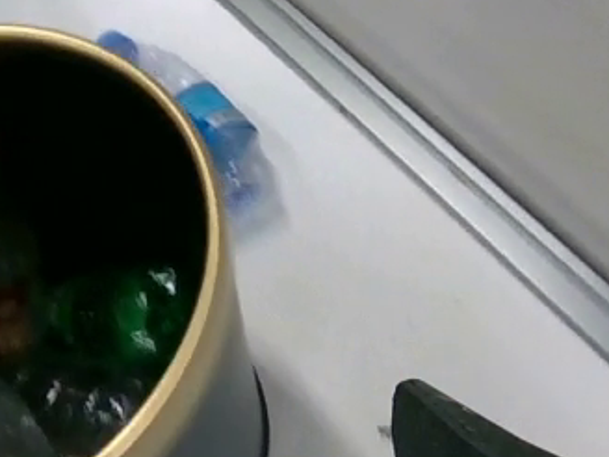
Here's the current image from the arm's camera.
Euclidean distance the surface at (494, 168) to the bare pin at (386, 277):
Not visible.
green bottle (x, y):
(121, 318)
